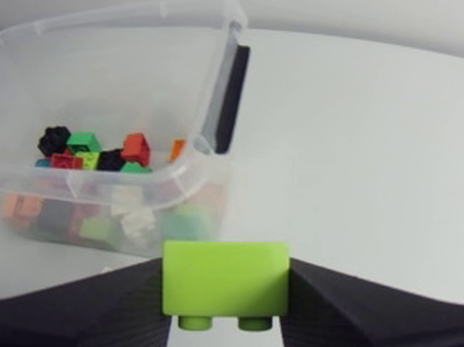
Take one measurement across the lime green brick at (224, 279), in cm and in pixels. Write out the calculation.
Actual size: about 1.9 cm
Edge pixels: (224, 316), (226, 241)
Size in pixels = sqrt((226 - 224)^2 + (316 - 241)^2) = 75 px
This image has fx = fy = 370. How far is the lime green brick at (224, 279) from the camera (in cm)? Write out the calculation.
Depth = focal length * actual size / size in pixels = 370 * 1.9 / 75 = 9.4 cm
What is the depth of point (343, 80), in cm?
45.3
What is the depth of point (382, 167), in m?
0.368
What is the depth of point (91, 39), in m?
0.322
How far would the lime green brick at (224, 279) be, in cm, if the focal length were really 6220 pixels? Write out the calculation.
Depth = focal length * actual size / size in pixels = 6220 * 1.9 / 75 = 157.6 cm
